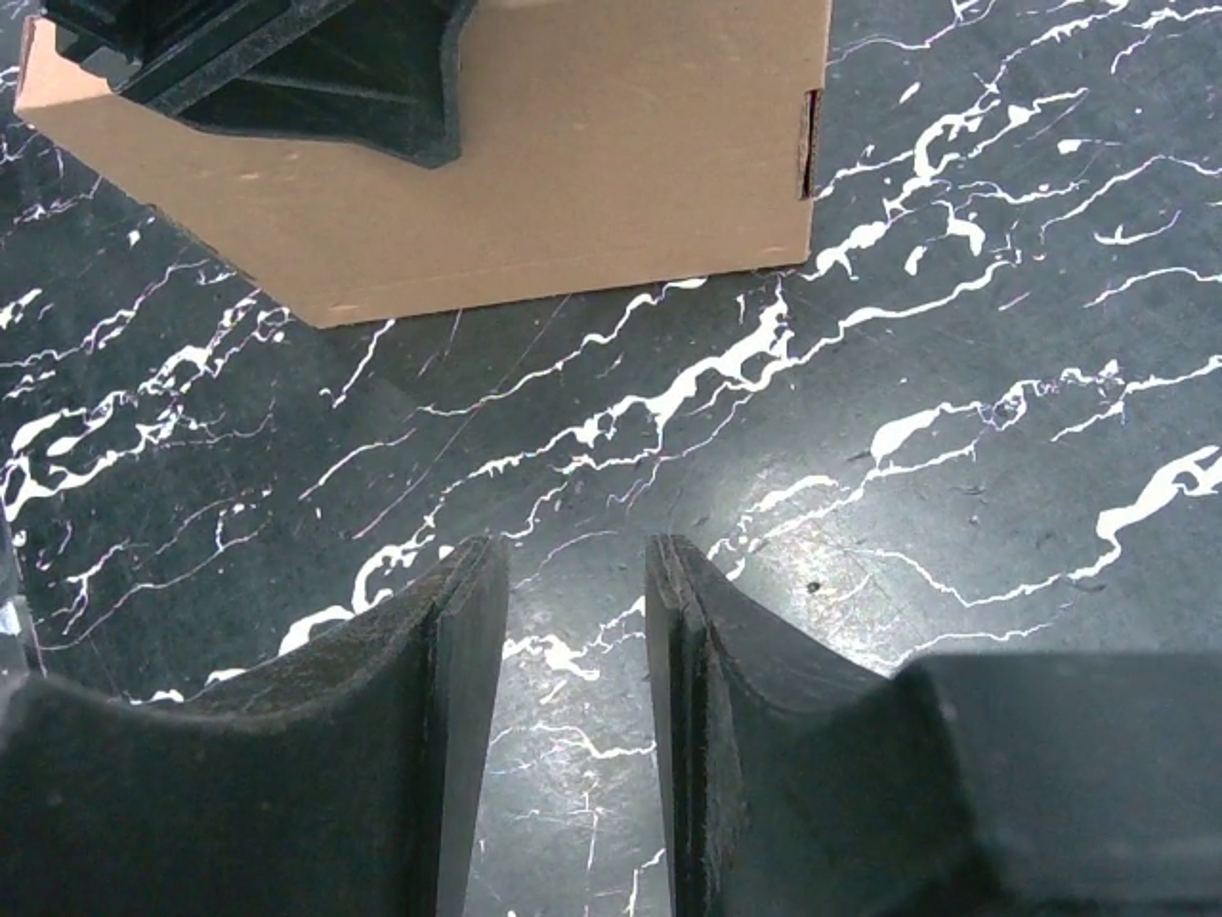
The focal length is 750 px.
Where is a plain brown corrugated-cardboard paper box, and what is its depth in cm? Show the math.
Location: (638, 132)
Edges: (106, 176), (814, 146)
Size in pixels = √((814 - 106)² + (176 - 146)²) = 709 px
Physical size ≈ 20.2 cm
Depth = focal length · physical size / size in pixels = 750 · 20.2 / 709 = 21.4 cm
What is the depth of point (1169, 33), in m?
0.267
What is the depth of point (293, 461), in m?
0.300
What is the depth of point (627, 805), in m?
0.248
